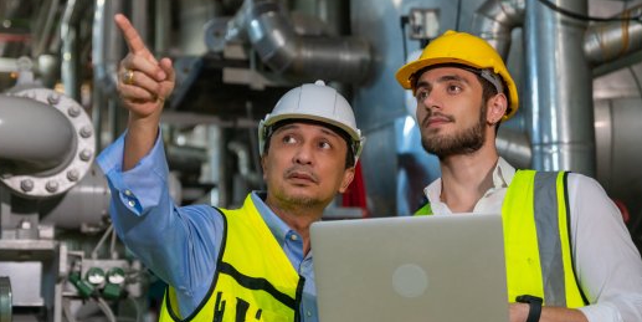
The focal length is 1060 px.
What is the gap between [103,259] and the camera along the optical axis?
18.1ft

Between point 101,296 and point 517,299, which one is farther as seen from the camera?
point 101,296

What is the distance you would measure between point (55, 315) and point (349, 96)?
3.15 metres

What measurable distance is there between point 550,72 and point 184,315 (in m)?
3.40

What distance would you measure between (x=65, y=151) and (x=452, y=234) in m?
3.33

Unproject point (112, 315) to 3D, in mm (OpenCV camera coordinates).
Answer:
(-1029, 760, 5199)

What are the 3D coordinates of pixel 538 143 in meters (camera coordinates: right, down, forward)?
(1.15, -0.09, 5.61)

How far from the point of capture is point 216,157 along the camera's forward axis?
11.3 metres

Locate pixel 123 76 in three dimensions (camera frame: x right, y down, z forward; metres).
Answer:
(-0.44, -0.19, 2.35)

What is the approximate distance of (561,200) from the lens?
8.89ft

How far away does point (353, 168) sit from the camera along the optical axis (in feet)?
10.4

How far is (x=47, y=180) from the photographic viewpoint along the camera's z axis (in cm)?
533

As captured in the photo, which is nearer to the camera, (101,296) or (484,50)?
(484,50)

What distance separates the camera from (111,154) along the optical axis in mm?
2469

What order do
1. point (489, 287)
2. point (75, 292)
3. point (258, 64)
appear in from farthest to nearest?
point (258, 64) → point (75, 292) → point (489, 287)

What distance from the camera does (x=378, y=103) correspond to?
22.5 ft

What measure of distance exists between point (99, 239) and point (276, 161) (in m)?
3.53

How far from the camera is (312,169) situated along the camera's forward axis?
2.94 m

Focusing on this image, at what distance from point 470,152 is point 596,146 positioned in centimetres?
343

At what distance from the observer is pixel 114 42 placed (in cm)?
792

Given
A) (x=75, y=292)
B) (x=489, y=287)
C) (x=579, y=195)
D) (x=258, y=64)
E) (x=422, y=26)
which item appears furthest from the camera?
(x=258, y=64)

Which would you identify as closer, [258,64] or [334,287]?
[334,287]

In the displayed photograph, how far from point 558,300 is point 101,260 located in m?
3.20
